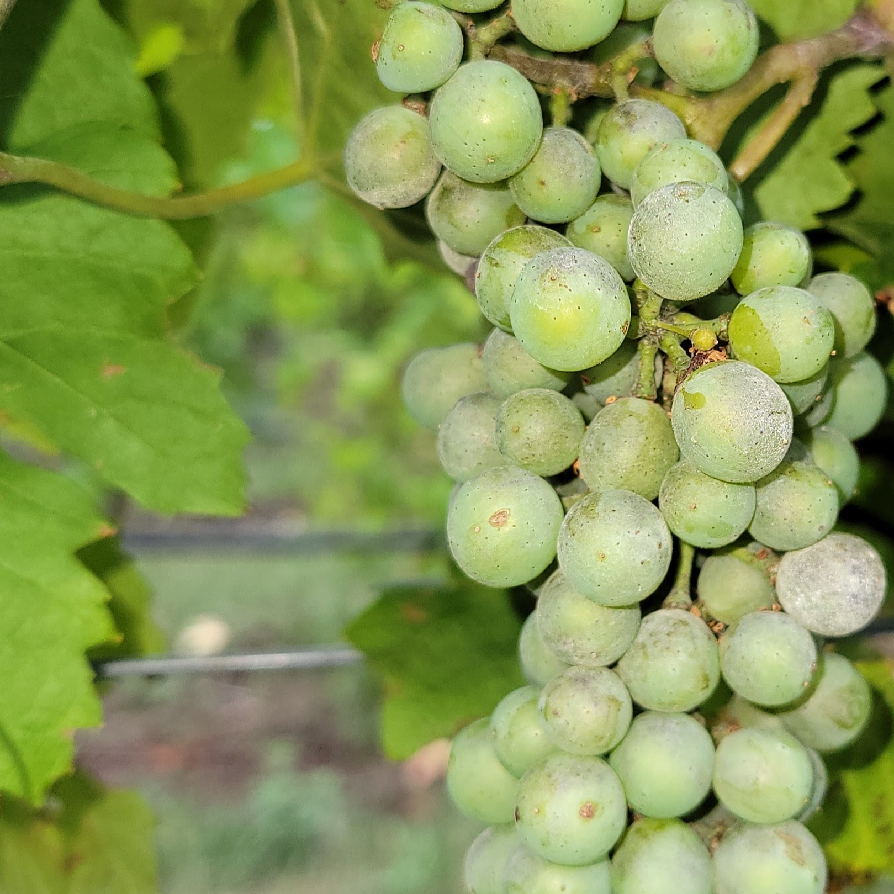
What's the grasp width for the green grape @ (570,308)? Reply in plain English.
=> 1.4cm wide.
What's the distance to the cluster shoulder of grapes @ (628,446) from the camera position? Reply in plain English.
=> Looks like 23.2cm.
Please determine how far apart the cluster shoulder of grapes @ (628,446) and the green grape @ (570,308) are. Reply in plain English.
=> I get 2.1cm.
